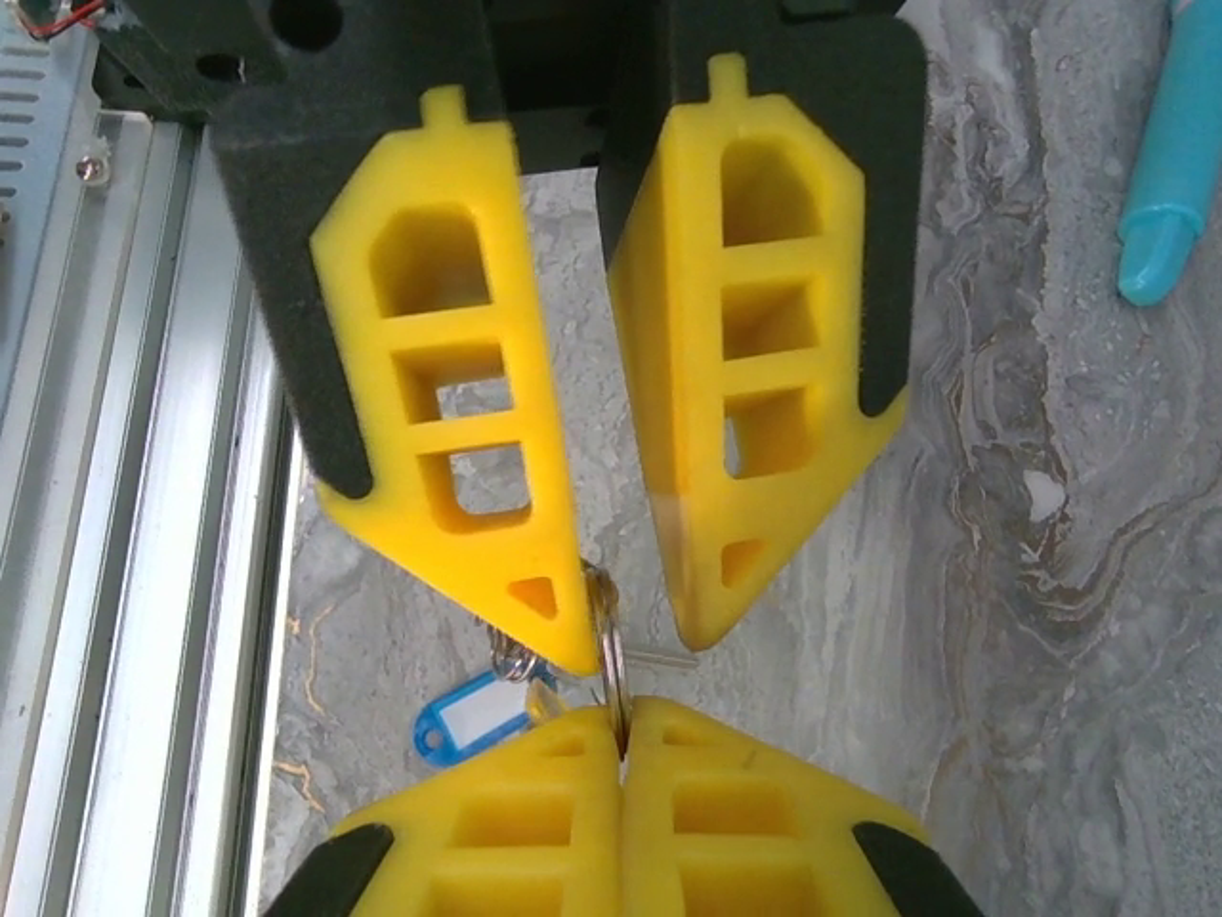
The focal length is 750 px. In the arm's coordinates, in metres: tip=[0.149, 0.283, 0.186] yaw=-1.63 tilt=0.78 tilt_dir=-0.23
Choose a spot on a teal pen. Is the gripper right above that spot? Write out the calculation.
Teal pen: pixel (1173, 182)
Going straight down, the gripper lands at: (539, 725)
Gap right in the image: about 0.271 m
Gap up in the image: about 0.219 m
Image right, in the arm's axes = (cos(yaw), sin(yaw)) = (cos(-1.63), sin(-1.63)) = (-0.059, -0.998)
Image up, in the arm's axes = (-sin(yaw), cos(yaw)) = (0.998, -0.059)
Move = gap right * image right + gap up * image up = 0.271 * (-0.059, -0.998) + 0.219 * (0.998, -0.059) = (0.203, -0.283) m
Target = tip + move = (0.149, 0.283) + (0.203, -0.283) = (0.352, 0.000) m
Length of the move = sqrt(0.203^2 + (-0.283)^2) = 0.348 m
Lined up (within 0.02 m)? 0.348 >= 0.02, so no
